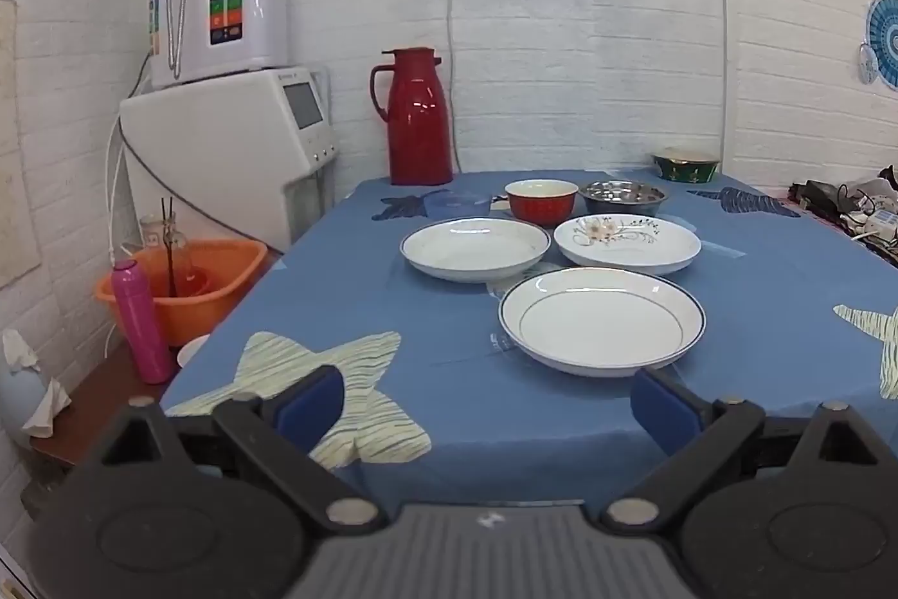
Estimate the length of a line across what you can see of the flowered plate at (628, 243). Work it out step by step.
Physical span ≈ 17.9 cm
Edge pixels: (553, 233), (699, 252)
Span in pixels = √((699 - 553)² + (252 - 233)²) = 147 px
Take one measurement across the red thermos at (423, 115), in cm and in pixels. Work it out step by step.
Physical span ≈ 13.6 cm
Edge pixels: (384, 122), (448, 112)
Span in pixels = √((448 - 384)² + (122 - 112)²) = 65 px
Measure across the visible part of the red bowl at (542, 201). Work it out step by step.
Physical span ≈ 9.2 cm
Edge pixels: (509, 203), (574, 203)
Span in pixels = 574 - 509 = 65 px
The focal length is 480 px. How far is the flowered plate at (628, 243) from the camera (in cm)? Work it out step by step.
Distance = focal length × physical span / span in pixels = 480 × 17.9 / 147 = 58.4 cm
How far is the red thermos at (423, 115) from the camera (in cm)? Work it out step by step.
Distance = focal length × physical span / span in pixels = 480 × 13.6 / 65 = 100.4 cm
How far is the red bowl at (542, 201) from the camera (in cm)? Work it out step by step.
Distance = focal length × physical span / span in pixels = 480 × 9.2 / 65 = 67.9 cm
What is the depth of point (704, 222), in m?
0.710
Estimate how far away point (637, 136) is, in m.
1.086
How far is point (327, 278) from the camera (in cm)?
53.8
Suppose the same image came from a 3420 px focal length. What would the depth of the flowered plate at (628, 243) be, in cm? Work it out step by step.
Distance = focal length × physical span / span in pixels = 3420 × 17.9 / 147 = 416.4 cm
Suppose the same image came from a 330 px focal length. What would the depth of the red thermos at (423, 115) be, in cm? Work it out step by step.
Distance = focal length × physical span / span in pixels = 330 × 13.6 / 65 = 69.0 cm
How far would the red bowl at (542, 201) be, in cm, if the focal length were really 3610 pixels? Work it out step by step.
Distance = focal length × physical span / span in pixels = 3610 × 9.2 / 65 = 511.0 cm
